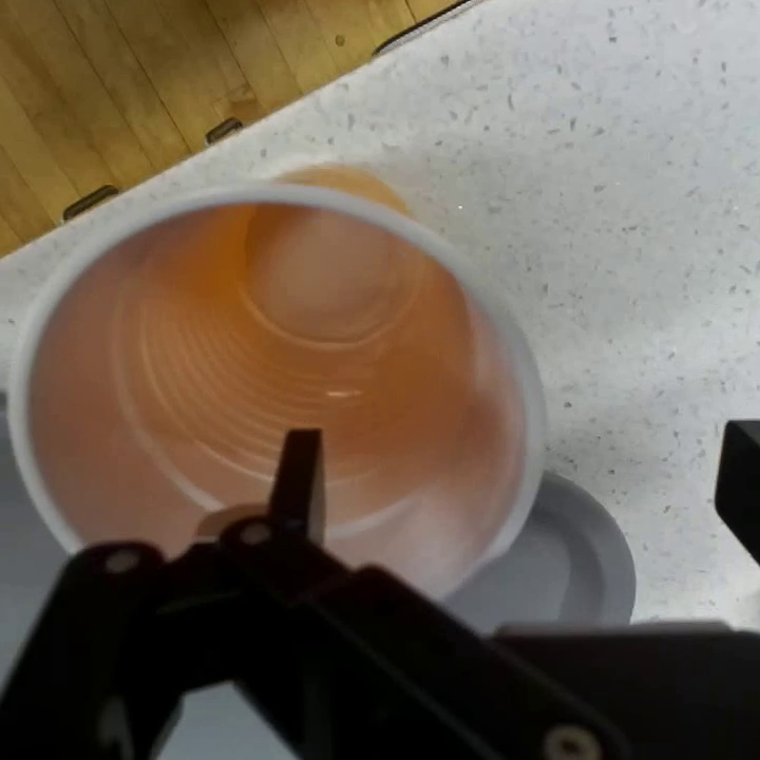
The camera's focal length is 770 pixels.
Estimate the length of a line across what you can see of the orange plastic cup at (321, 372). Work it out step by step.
True span ≈ 8.7 cm
Opposite edges: (24, 336), (541, 400)
Apparent span = sqrt((541 - 24)^2 + (400 - 336)^2) = 521 px
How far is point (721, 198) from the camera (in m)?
0.233
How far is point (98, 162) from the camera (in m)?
1.088
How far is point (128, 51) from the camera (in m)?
1.025
